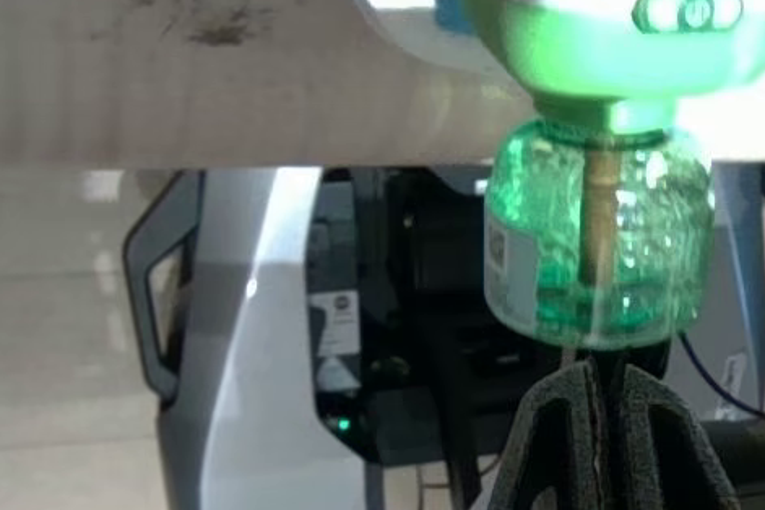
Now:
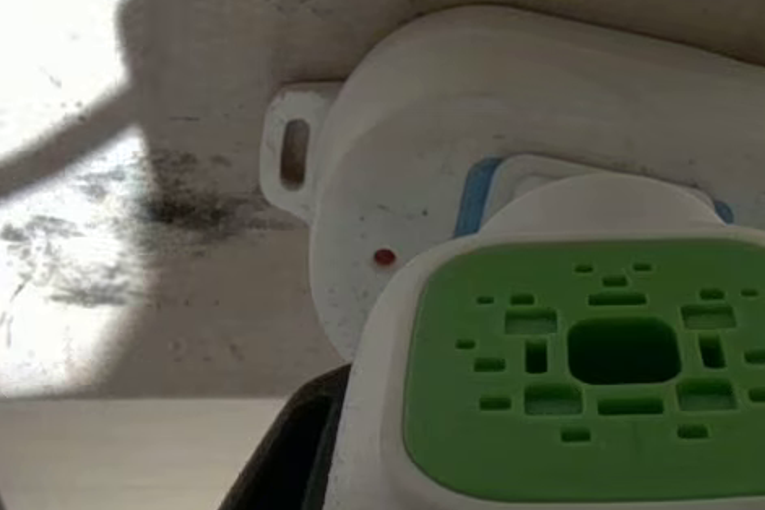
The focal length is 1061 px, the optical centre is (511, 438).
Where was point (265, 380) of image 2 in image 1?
[324, 121]
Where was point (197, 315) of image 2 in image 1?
[287, 57]
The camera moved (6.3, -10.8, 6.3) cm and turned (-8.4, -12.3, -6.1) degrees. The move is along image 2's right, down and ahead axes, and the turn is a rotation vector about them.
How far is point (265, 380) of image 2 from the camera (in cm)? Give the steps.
Same point in image 1: (324, 121)
Lens distortion: small
Corrected for the turn = (324, 121) rotated by (8.4, 12.3, 6.1) degrees = (594, -60)
Parallax in y = -60 − 380 = -440 px
Pixels from centre = -60 − 438 = -498 px
Depth = (focal length × move down − pixels from centre × move ahead) / parallax = (1061 × (-10.8) − (-498) × 6.3) / (-440) = (-11458.8 − (-3137.4)) / (-440) = -8321.4 / (-440) = 18.9 cm
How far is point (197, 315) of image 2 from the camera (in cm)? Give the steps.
Same point in image 1: (287, 57)
Lens distortion: small
Corrected for the turn = (287, 57) rotated by (8.4, 12.3, 6.1) degrees = (563, -132)
Parallax in y = -132 − 315 = -447 px
Pixels from centre = -132 − 438 = -570 px
Depth = (focal length × move down − pixels from centre × move ahead) / parallax = (1061 × (-10.8) − (-570) × 6.3) / (-447) = (-11458.8 − (-3591)) / (-447) = -7867.8 / (-447) = 17.6 cm
